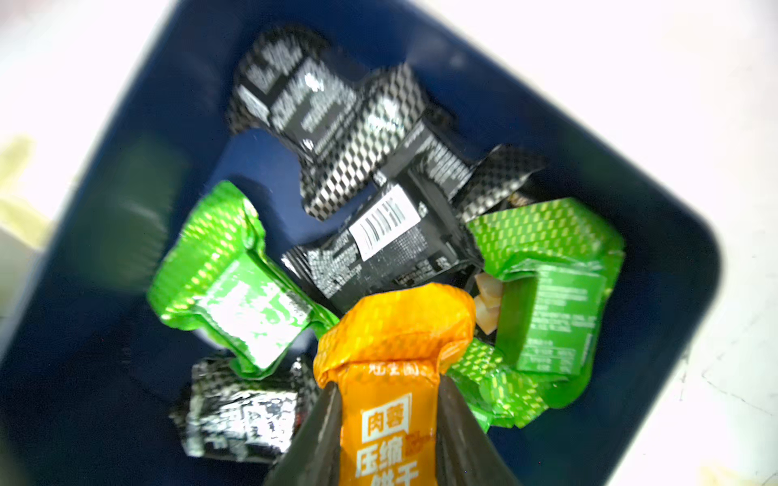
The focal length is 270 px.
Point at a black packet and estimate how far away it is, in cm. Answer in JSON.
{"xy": [403, 245], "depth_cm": 10.0}
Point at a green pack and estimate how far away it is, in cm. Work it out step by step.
Location: (220, 289)
Edges: (181, 230), (280, 359)
Apparent size = sqrt((280 - 181)**2 + (359 - 230)**2) = 163 px
Physical size ~ 7.1 cm
Depth = focal length * physical size / apparent size = 270 * 7.1 / 163 = 11.8 cm
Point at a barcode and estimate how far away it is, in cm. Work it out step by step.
Location: (390, 218)
Edges: (355, 241), (410, 201)
Apparent size = sqrt((410 - 355)**2 + (241 - 201)**2) = 68 px
Physical size ~ 2.6 cm
Depth = focal length * physical size / apparent size = 270 * 2.6 / 68 = 10.3 cm
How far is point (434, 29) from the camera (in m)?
0.083
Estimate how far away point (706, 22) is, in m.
0.142
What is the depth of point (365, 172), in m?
0.113
